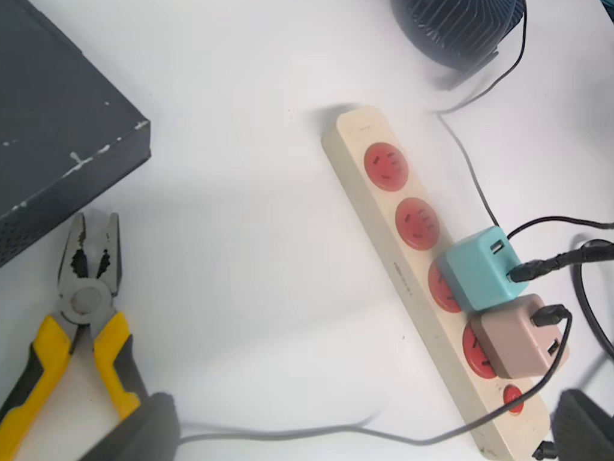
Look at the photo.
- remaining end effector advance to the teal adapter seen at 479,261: 5in.
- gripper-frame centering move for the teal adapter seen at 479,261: Right by 3in, down by 3in.
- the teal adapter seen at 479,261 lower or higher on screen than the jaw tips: Higher.
